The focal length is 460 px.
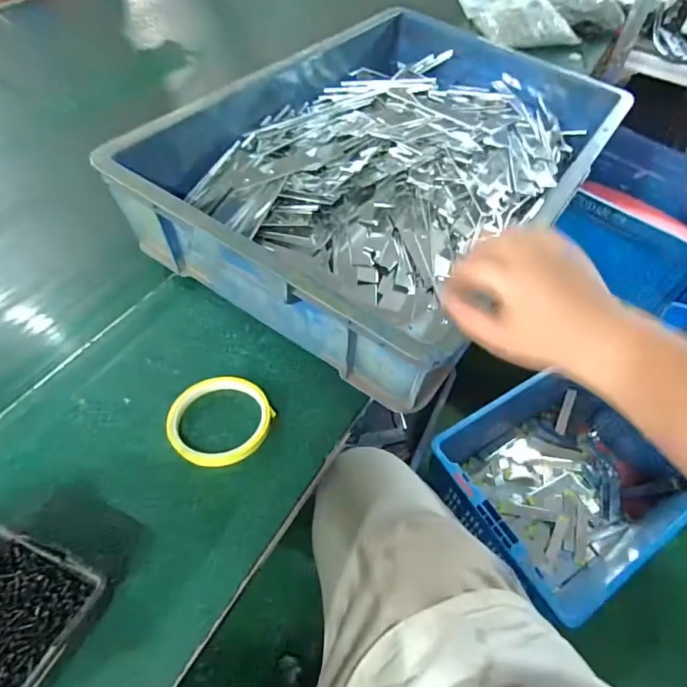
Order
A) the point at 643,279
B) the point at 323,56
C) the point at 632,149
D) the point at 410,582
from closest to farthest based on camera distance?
the point at 410,582 < the point at 323,56 < the point at 643,279 < the point at 632,149

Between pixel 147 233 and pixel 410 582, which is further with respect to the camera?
pixel 147 233

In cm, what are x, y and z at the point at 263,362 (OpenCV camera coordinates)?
(-8.4, 2.1, 50.8)

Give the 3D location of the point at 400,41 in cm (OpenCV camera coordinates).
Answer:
(10.2, -51.7, 78.8)

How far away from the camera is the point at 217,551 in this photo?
396mm

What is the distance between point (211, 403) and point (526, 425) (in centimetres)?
102.1

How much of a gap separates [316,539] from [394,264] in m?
0.392

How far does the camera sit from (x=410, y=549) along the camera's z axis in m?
0.488

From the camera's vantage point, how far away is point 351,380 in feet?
1.546

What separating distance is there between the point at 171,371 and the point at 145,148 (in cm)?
24.7

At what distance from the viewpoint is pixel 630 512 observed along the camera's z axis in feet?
3.618

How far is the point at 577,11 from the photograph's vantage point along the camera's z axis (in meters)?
1.059

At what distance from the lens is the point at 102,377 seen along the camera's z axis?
0.494 metres

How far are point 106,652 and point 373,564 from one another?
25.7cm

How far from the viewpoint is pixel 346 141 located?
0.613m

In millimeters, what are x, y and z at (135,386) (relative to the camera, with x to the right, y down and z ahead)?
(-210, 45, 490)

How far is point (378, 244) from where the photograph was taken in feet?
1.938

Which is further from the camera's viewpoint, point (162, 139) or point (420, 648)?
point (162, 139)

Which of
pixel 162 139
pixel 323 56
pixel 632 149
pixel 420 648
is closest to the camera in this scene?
pixel 420 648

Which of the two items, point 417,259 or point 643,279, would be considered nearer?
point 417,259

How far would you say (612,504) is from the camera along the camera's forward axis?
1.122 meters

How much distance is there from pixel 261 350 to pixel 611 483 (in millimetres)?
1105

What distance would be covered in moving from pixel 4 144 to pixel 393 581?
87.3 centimetres
